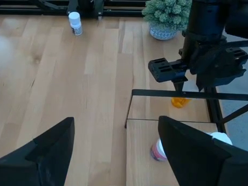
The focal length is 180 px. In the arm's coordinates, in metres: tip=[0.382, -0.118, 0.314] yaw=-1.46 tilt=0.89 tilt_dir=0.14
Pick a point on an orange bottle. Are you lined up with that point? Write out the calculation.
Orange bottle: pixel (178, 101)
Spot straight below the gripper: (112, 177)
Gap right in the image ≈ 0.172 m
Gap up in the image ≈ 0.173 m
Image right, in the arm's axes = (cos(yaw), sin(yaw)) = (cos(-1.46), sin(-1.46)) = (0.111, -0.994)
Image up, in the arm's axes = (-sin(yaw), cos(yaw)) = (0.994, 0.111)
Move = gap right * image right + gap up * image up = 0.172 * (0.111, -0.994) + 0.173 * (0.994, 0.111) = (0.191, -0.152) m
Target = tip + move = (0.382, -0.118) + (0.191, -0.152) = (0.573, -0.270) m
Length of the move = sqrt(0.191^2 + (-0.152)^2) = 0.244 m
Lined up (within 0.02 m)? 0.244 >= 0.02, so no
